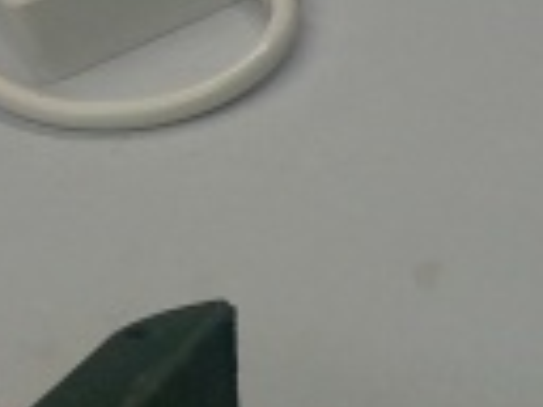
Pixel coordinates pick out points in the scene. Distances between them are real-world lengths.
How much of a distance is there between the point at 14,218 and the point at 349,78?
87mm

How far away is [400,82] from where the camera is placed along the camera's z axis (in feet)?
0.795

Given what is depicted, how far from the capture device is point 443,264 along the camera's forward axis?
0.649 feet

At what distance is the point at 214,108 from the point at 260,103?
12 mm

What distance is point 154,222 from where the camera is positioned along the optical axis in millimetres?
224

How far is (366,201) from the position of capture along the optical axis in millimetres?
216

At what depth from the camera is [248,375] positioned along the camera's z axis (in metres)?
0.189

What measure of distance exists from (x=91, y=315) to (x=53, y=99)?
67 mm

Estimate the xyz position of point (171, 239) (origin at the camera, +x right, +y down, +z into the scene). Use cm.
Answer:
(-2.1, 0.9, 21.9)

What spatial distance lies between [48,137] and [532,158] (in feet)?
0.397

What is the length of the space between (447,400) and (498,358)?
14 mm

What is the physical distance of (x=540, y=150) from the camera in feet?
0.708

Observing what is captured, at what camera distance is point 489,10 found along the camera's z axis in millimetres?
258

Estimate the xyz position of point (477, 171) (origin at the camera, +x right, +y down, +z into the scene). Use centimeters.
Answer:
(4.8, -0.8, 21.5)

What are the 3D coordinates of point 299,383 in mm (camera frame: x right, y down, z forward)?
(6, 36, 184)

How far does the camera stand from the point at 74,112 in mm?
248

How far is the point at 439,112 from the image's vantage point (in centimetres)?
23.2
